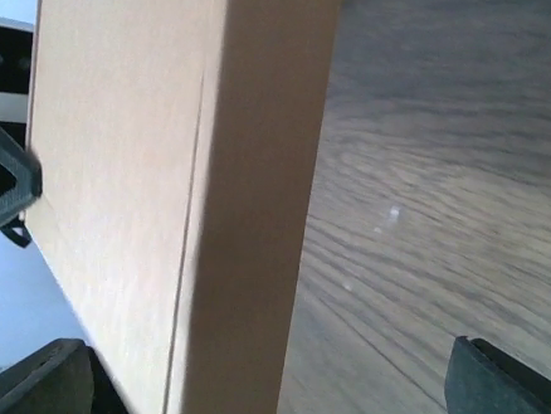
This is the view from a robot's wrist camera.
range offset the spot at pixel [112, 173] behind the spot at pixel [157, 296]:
30 millimeters.
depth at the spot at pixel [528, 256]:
238 millimeters.
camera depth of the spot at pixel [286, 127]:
108 millimeters.
